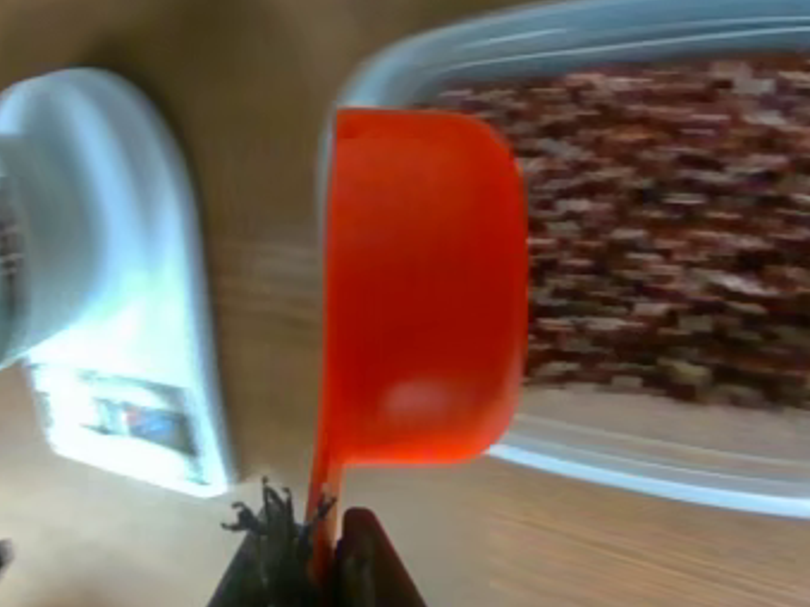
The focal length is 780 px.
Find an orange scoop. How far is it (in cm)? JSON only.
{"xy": [424, 192], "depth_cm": 10.1}
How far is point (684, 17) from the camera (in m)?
0.171
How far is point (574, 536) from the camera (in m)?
0.290
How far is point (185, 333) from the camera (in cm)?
37.6
